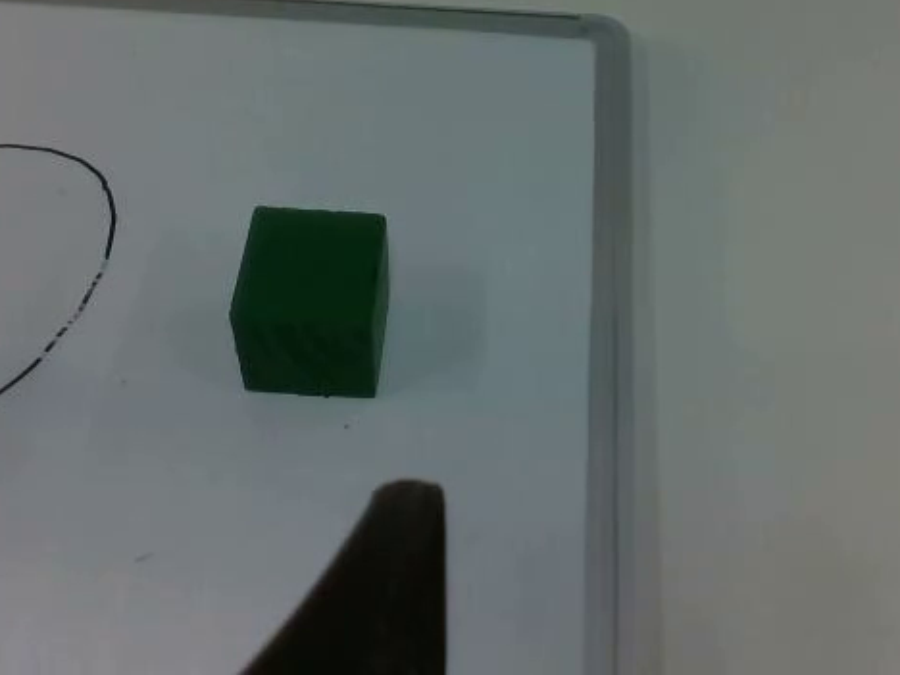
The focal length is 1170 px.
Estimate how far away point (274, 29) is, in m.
0.570
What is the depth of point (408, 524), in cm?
10.4
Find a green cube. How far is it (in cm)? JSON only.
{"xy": [312, 299], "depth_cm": 39.7}
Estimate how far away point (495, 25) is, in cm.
57.5
